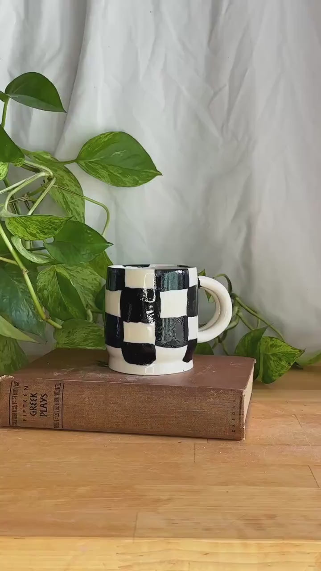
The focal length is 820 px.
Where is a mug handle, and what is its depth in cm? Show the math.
Location: (220, 309)
Endpoints: (213, 338), (216, 279)
Span in the image = sqrt((216 - 213)^2 + (338 - 279)^2) = 59 px
Real span: about 5.6 cm
Depth = focal length * real span / span in the image = 820 * 5.6 / 59 = 77.8 cm
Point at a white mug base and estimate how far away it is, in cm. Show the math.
Location: (149, 367)
Endpoints: (109, 366), (192, 368)
Span in the image = sqrt((192 - 109)^2 + (368 - 366)^2) = 83 px
Real span: about 7.6 cm
Depth = focal length * real span / span in the image = 820 * 7.6 / 83 = 75.1 cm
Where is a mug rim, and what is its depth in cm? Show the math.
Location: (152, 266)
Endpoints: (108, 266), (196, 268)
Span in the image = sqrt((196 - 108)^2 + (268 - 266)^2) = 88 px
Real span: about 8.7 cm
Depth = focal length * real span / span in the image = 820 * 8.7 / 88 = 81.1 cm
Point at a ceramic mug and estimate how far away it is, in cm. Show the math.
Location: (158, 317)
Endpoints: (105, 338), (227, 291)
Span in the image = sqrt((227 - 105)^2 + (338 - 291)^2) = 131 px
Real span: about 11.7 cm
Depth = focal length * real span / span in the image = 820 * 11.7 / 131 = 73.2 cm
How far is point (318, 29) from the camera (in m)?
0.859
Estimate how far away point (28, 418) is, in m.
0.713
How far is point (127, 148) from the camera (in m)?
0.862
